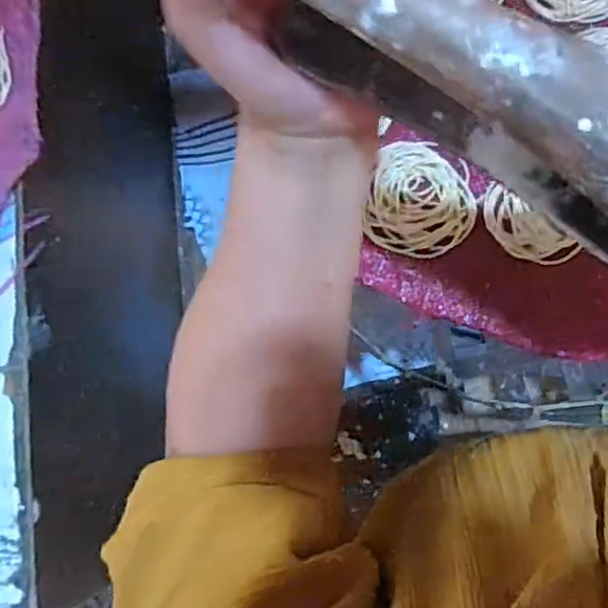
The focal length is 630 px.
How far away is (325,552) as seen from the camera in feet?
0.836

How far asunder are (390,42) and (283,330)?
0.458 feet

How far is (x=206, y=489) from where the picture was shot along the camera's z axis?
293mm

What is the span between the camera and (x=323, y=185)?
0.864ft

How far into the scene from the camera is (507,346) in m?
0.379

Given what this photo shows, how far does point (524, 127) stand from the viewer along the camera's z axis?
0.579 ft

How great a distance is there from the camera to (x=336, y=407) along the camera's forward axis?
31.7cm

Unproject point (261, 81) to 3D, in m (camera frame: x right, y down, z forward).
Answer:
(-0.014, -0.081, 0.233)

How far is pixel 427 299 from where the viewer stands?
39.4 cm

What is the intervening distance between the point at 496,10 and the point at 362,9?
1.50 inches

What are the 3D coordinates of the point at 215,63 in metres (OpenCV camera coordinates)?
(-0.030, -0.086, 0.231)

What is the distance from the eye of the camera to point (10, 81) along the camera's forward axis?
0.440 m

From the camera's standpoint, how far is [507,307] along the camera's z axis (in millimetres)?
382

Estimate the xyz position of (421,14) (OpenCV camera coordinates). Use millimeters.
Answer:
(33, -81, 170)
